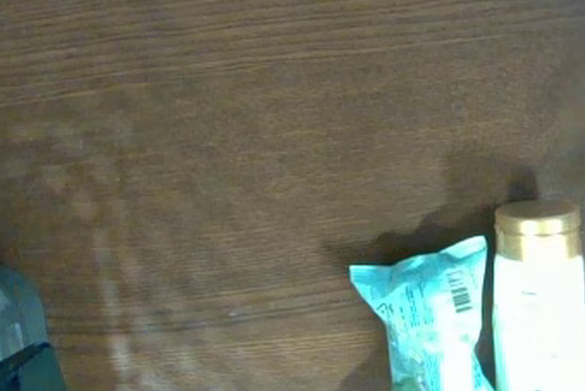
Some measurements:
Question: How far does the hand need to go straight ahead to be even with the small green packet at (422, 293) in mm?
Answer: Approximately 191 millimeters.

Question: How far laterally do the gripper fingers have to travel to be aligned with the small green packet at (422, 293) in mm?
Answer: For the small green packet at (422, 293): 46 millimeters to the right.

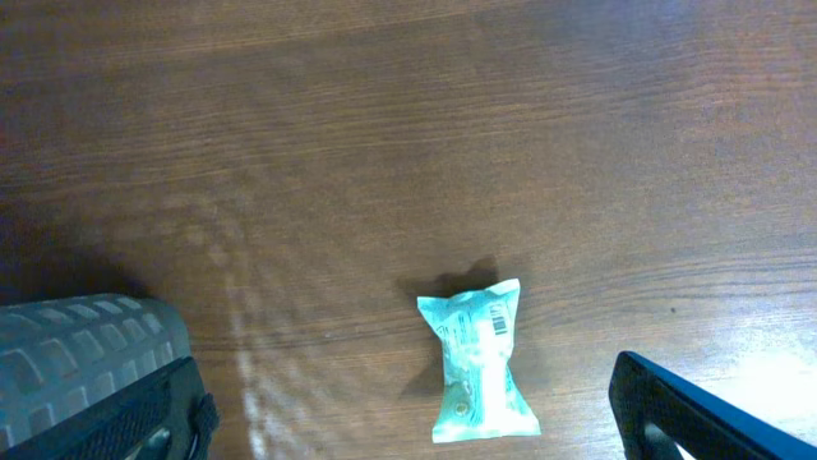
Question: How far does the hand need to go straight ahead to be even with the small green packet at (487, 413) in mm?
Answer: Approximately 154 millimeters.

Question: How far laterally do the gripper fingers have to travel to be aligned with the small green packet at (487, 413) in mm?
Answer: For the small green packet at (487, 413): 60 millimeters to the right.

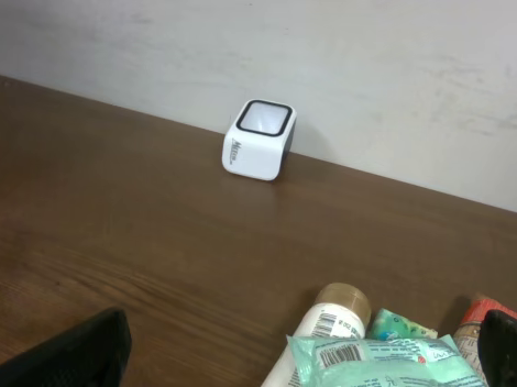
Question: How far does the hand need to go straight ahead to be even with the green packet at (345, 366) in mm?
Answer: Approximately 73 millimeters.

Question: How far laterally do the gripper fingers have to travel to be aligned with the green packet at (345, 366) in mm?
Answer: For the green packet at (345, 366): 24 millimeters to the right.

